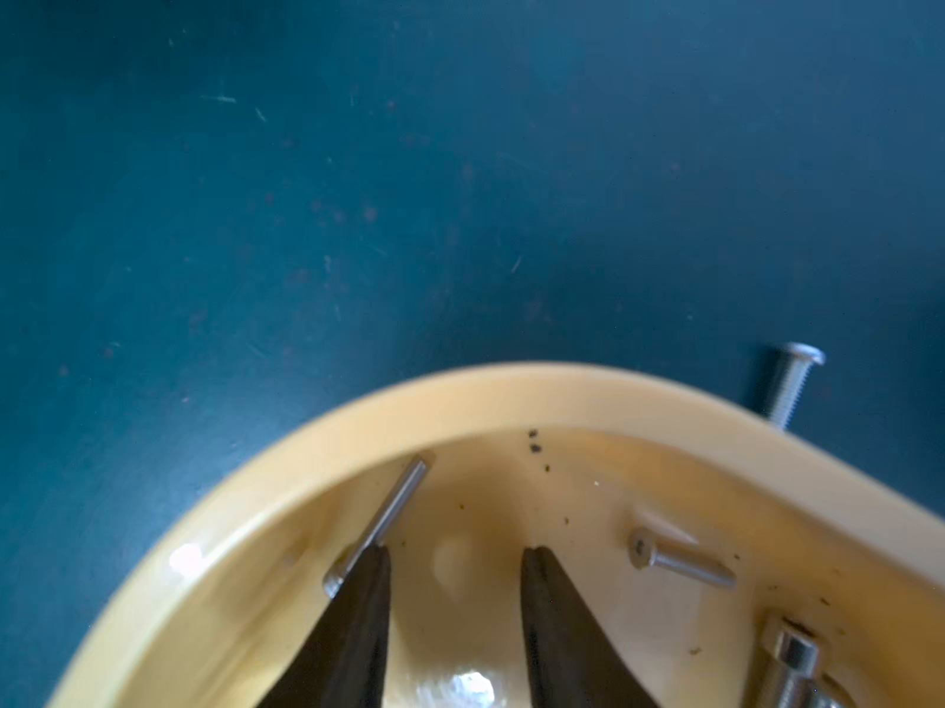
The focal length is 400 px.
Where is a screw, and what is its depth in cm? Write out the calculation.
Position in the image: (649, 549)
Edges: (628, 542), (728, 588)
Apparent size = sqrt((728 - 628)^2 + (588 - 542)^2) = 110 px
Physical size: about 2.7 cm
Distance = focal length * physical size / apparent size = 400 * 2.7 / 110 = 9.8 cm
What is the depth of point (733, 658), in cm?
10.0
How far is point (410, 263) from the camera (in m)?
0.105
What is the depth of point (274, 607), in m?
0.091
